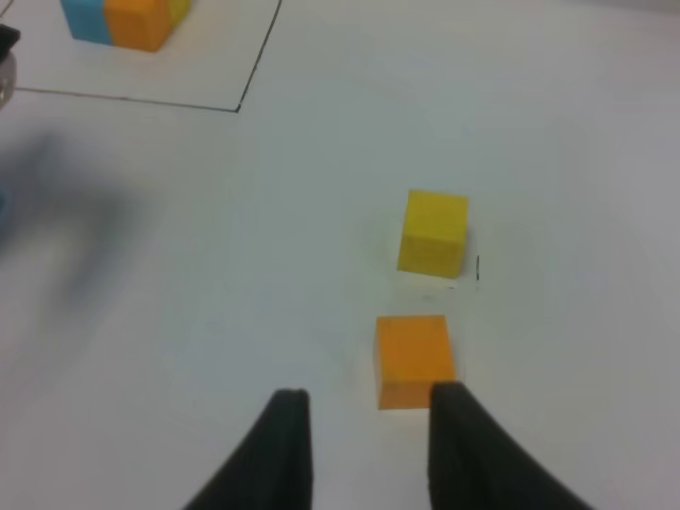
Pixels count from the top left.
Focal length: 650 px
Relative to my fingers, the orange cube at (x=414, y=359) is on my right.
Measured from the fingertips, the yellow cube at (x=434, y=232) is 304 mm away.
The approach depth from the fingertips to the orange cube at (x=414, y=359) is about 209 mm.
